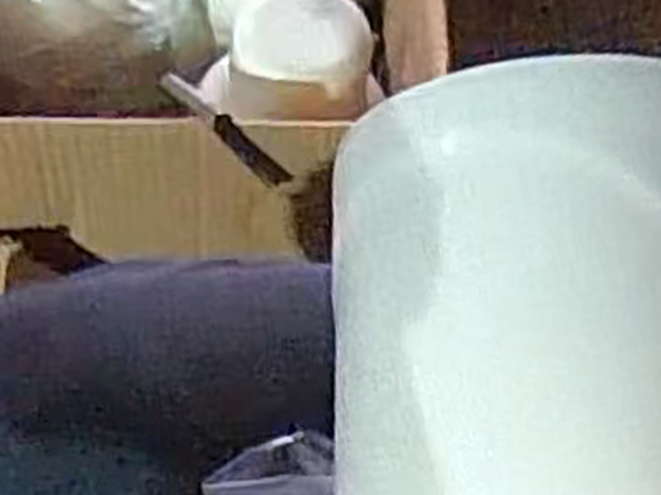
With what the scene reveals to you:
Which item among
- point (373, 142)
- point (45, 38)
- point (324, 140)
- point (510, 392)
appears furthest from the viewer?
point (45, 38)

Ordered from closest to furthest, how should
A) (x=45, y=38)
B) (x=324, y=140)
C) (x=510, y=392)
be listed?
(x=510, y=392), (x=324, y=140), (x=45, y=38)

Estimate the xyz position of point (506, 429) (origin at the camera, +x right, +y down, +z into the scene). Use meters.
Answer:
(0.044, 0.045, 0.302)

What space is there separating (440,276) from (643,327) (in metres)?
0.051

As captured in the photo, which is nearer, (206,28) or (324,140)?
(324,140)

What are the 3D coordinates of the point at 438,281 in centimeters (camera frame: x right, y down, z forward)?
(2.7, 0.9, 31.2)

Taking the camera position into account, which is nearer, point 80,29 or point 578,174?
point 578,174

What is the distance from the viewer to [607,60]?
31.8cm

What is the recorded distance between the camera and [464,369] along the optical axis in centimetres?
30.7

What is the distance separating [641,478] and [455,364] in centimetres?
5.2

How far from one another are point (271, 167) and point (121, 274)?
215 mm

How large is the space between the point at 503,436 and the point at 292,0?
436 mm

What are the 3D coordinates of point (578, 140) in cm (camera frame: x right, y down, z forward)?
(6.2, -2.7, 30.9)

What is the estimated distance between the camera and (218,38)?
81.5cm

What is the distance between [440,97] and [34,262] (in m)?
0.389

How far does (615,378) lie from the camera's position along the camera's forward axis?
11.87 inches

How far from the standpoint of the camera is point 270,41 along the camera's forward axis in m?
0.678

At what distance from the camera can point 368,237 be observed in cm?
33.8

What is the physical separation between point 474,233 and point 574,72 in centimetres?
5.0

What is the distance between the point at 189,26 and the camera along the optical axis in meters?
0.801

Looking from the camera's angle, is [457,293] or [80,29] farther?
[80,29]

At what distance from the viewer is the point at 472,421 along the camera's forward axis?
0.304 metres

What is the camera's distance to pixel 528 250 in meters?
0.306
